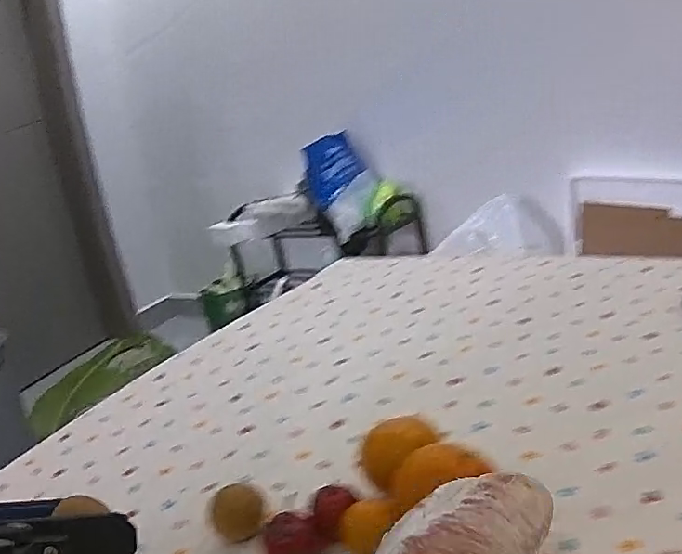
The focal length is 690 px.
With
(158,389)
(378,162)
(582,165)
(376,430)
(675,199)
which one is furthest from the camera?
(378,162)

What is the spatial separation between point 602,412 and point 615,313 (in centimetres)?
12.9

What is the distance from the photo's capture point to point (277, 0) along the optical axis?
2.164m

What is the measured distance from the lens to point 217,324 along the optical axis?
7.985 ft

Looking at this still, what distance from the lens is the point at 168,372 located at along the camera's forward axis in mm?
509

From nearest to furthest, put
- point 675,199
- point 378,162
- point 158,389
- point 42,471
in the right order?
point 42,471, point 158,389, point 675,199, point 378,162

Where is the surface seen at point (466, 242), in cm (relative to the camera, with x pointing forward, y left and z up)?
(176.8, -32.0, 9.1)

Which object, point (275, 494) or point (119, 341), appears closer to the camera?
point (275, 494)

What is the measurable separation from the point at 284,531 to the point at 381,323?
25.4cm

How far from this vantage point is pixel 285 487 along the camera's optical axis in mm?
334

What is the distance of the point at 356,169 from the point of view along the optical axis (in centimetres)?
208.8

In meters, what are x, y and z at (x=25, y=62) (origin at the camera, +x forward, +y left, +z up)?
(2.635, 1.346, 0.948)

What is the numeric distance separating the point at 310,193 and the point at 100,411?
5.733 feet

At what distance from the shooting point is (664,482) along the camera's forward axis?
266 mm

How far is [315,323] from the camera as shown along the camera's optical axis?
1.760ft

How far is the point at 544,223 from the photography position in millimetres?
1818

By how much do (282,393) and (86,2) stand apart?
2772 mm

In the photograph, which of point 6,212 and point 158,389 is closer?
point 158,389

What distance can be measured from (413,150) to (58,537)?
76.07 inches

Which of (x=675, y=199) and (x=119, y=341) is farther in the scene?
(x=119, y=341)

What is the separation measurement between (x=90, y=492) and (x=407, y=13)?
1.806 m

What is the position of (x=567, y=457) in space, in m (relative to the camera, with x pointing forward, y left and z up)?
(0.304, -0.105, -0.083)

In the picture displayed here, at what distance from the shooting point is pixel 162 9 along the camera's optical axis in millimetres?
2498
